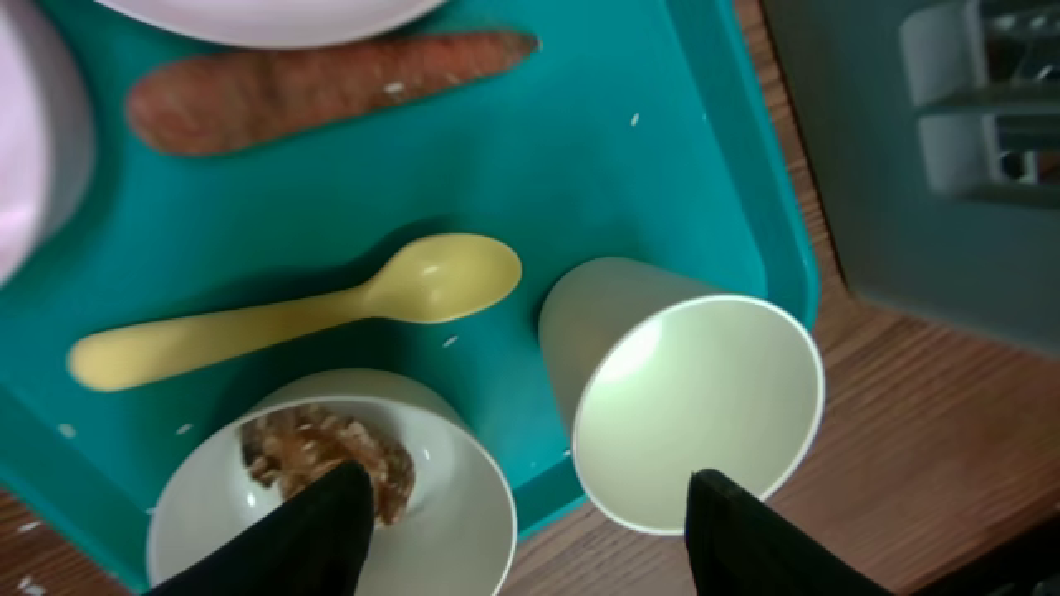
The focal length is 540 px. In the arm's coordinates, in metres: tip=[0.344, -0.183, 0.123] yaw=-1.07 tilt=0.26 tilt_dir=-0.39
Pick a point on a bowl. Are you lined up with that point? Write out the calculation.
Bowl: pixel (443, 553)
Going straight down, the gripper lands at: (468, 303)
Error right in the image ≈ -0.014 m
Error up in the image ≈ -0.104 m
Image right, in the arm's axes = (cos(yaw), sin(yaw)) = (cos(-1.07), sin(-1.07)) = (0.480, -0.877)
Image up, in the arm's axes = (-sin(yaw), cos(yaw)) = (0.877, 0.480)
Move = error right · image right + error up · image up = -0.014 · (0.480, -0.877) + (-0.104) · (0.877, 0.480) = (-0.098, -0.038) m
Goal = tip + move = (0.344, -0.183) + (-0.098, -0.038) = (0.246, -0.221) m
Distance to move = √((-0.098)² + (-0.038)²) = 0.105 m
Lined up (within 0.02 m)? 0.105 ≥ 0.02, so no
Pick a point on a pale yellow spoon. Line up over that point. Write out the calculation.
Pale yellow spoon: pixel (454, 272)
Going straight down, the gripper lands at: (468, 303)
Error right in the image ≈ -0.004 m
Error up in the image ≈ 0.013 m
Image right, in the arm's axes = (cos(yaw), sin(yaw)) = (cos(-1.07), sin(-1.07)) = (0.480, -0.877)
Image up, in the arm's axes = (-sin(yaw), cos(yaw)) = (0.877, 0.480)
Move = error right · image right + error up · image up = -0.004 · (0.480, -0.877) + 0.013 · (0.877, 0.480) = (0.009, 0.010) m
Goal = tip + move = (0.344, -0.183) + (0.009, 0.010) = (0.353, -0.173) m
Distance to move = √(0.009² + 0.010²) = 0.013 m
Lined up before moving (within 0.02 m)? 0.013 < 0.02, so yes
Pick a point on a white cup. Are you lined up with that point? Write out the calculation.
White cup: pixel (686, 371)
Going straight down, the gripper lands at: (468, 303)
Error right in the image ≈ 0.076 m
Error up in the image ≈ -0.021 m
Image right, in the arm's axes = (cos(yaw), sin(yaw)) = (cos(-1.07), sin(-1.07)) = (0.480, -0.877)
Image up, in the arm's axes = (-sin(yaw), cos(yaw)) = (0.877, 0.480)
Move = error right · image right + error up · image up = 0.076 · (0.480, -0.877) + (-0.021) · (0.877, 0.480) = (0.018, -0.077) m
Goal = tip + move = (0.344, -0.183) + (0.018, -0.077) = (0.362, -0.260) m
Distance to move = √(0.018² + (-0.077)²) = 0.079 m
Lined up (within 0.02 m)? 0.079 ≥ 0.02, so no
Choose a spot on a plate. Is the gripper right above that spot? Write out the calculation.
Plate: pixel (252, 30)
Going straight down, the gripper lands at: (468, 303)
Error right in the image ≈ -0.062 m
Error up in the image ≈ 0.090 m
Image right, in the arm's axes = (cos(yaw), sin(yaw)) = (cos(-1.07), sin(-1.07)) = (0.480, -0.877)
Image up, in the arm's axes = (-sin(yaw), cos(yaw)) = (0.877, 0.480)
Move = error right · image right + error up · image up = -0.062 · (0.480, -0.877) + 0.090 · (0.877, 0.480) = (0.049, 0.098) m
Goal = tip + move = (0.344, -0.183) + (0.049, 0.098) = (0.393, -0.085) m
Distance to move = √(0.049² + 0.098²) = 0.110 m
Lined up (within 0.02 m)? 0.110 ≥ 0.02, so no
